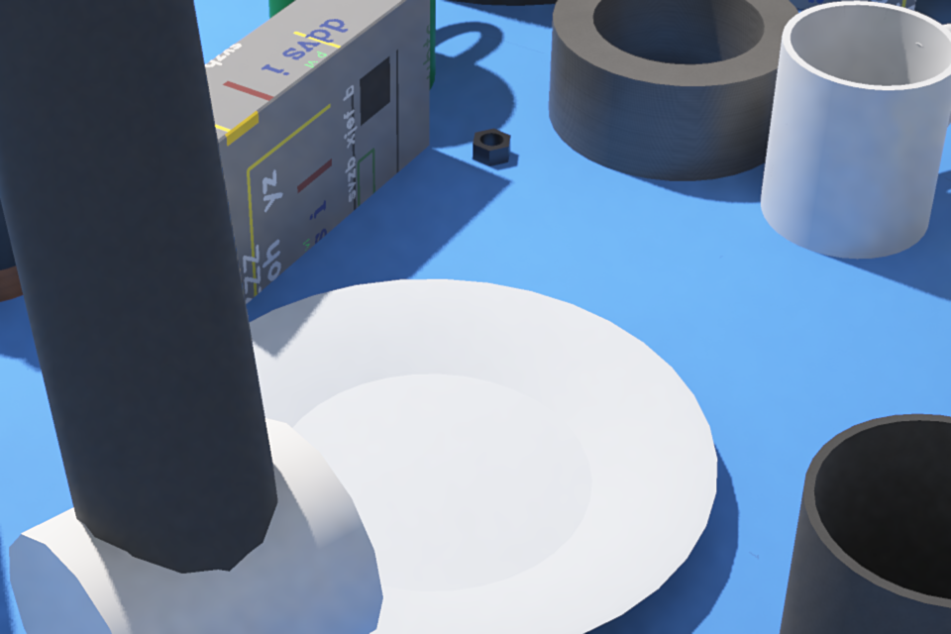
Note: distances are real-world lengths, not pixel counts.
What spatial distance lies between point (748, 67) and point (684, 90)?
33 millimetres

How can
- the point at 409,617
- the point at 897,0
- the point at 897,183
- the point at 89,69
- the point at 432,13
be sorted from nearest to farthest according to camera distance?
1. the point at 89,69
2. the point at 409,617
3. the point at 897,183
4. the point at 432,13
5. the point at 897,0

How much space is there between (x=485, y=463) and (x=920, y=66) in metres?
0.27

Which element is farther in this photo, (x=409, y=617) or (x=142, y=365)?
(x=409, y=617)

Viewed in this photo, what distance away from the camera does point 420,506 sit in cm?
68.1

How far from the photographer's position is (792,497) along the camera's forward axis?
2.277 feet

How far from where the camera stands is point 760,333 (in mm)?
769

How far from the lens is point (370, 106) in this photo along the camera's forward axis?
31.94 inches

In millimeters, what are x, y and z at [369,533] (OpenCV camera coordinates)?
(-36, 74, 670)

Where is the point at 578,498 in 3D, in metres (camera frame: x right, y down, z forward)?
(0.036, 0.064, 0.685)

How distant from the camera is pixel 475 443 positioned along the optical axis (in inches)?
27.86

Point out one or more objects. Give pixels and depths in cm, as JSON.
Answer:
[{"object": "nut", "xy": [491, 147], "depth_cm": 85.6}, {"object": "plate", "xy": [493, 450], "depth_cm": 70.5}]

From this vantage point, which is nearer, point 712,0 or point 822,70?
point 822,70

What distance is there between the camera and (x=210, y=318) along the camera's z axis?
1.521 feet

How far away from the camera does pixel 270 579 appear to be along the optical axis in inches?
19.66

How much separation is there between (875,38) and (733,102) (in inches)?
2.54

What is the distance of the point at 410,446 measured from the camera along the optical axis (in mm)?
706

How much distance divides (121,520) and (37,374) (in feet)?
0.89
